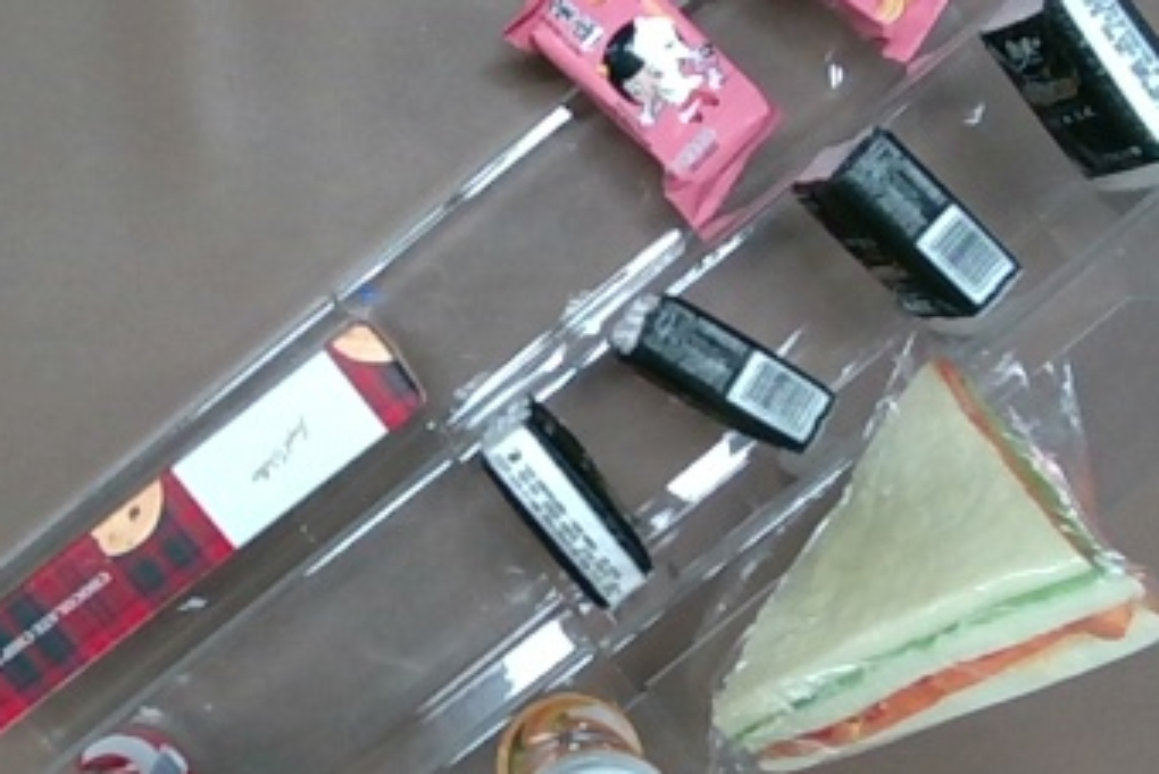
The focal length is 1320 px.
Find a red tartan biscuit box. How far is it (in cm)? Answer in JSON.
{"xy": [352, 390], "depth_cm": 49.6}
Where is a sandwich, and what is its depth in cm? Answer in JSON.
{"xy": [956, 584], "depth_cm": 38.4}
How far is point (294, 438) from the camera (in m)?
0.498
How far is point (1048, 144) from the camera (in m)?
0.596
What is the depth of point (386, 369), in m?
0.496
